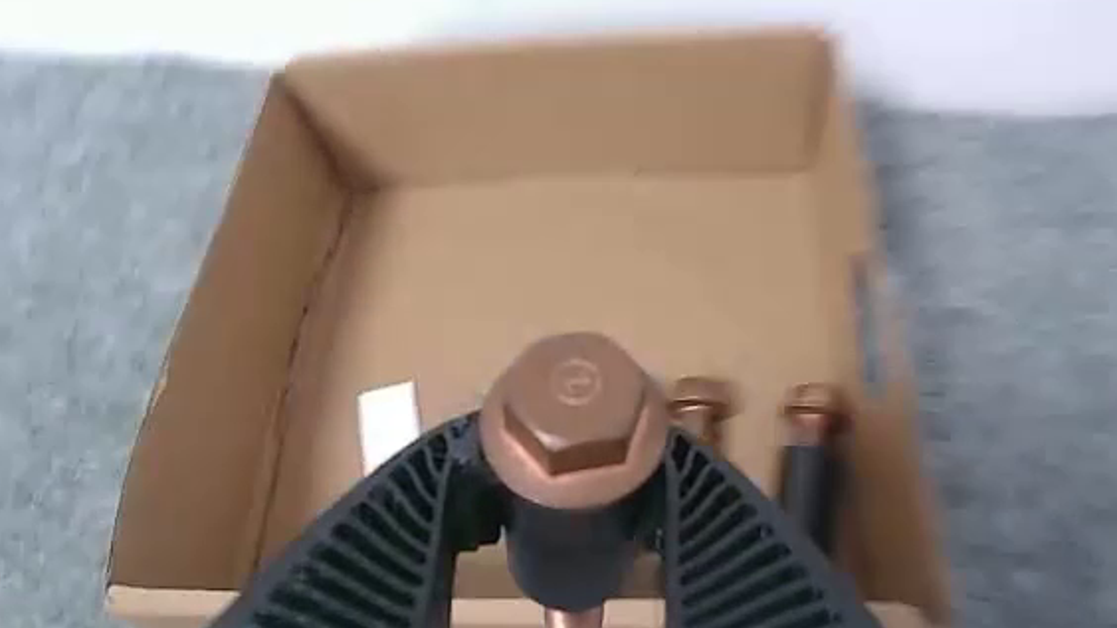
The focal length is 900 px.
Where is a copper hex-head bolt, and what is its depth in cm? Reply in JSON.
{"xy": [702, 401], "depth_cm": 29.5}
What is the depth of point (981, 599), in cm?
25.8
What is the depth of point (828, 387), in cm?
29.1
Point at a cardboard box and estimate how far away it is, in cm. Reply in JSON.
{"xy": [436, 209], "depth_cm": 35.8}
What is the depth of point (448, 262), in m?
0.34
